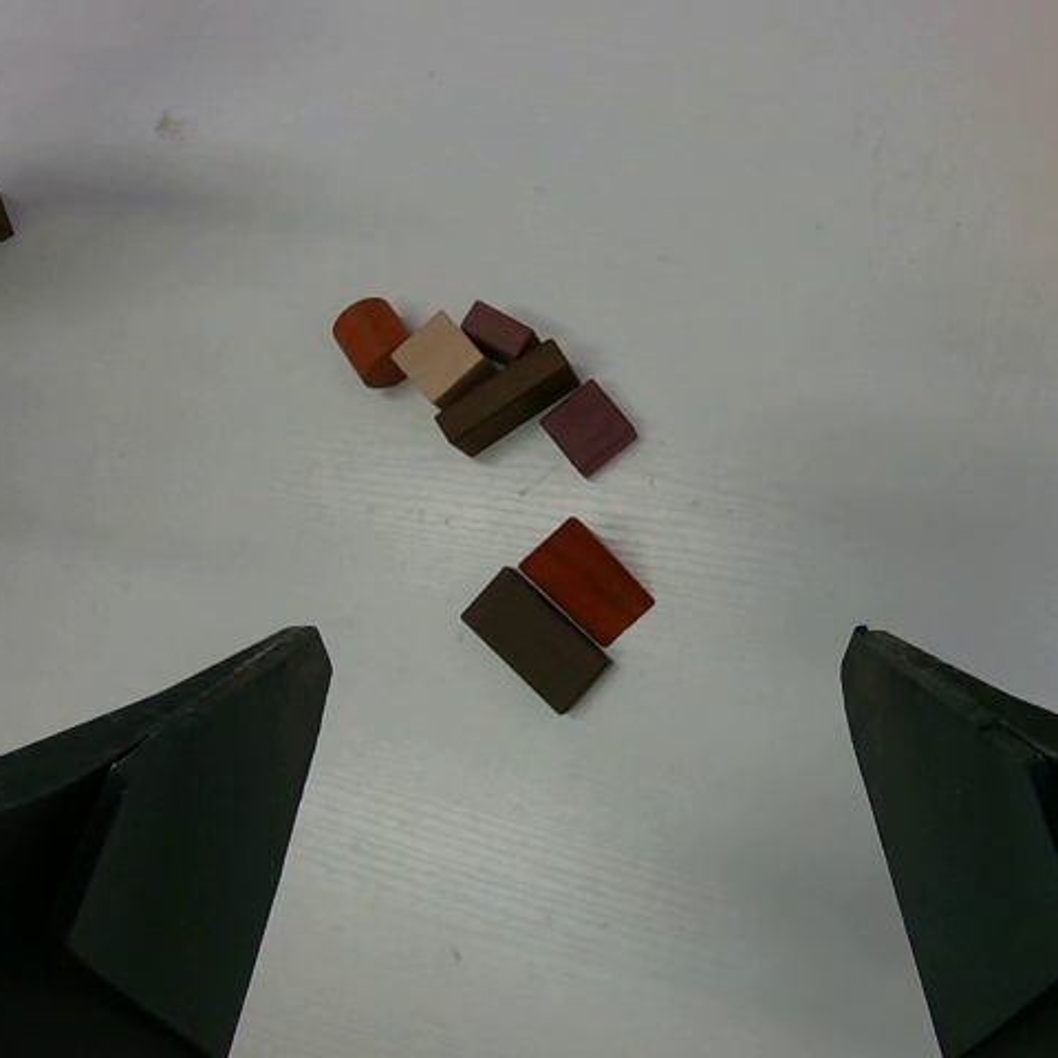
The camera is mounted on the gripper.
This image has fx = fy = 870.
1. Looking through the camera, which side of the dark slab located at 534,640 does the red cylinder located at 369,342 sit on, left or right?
left
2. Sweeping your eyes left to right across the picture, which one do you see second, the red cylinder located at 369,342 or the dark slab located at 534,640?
the dark slab
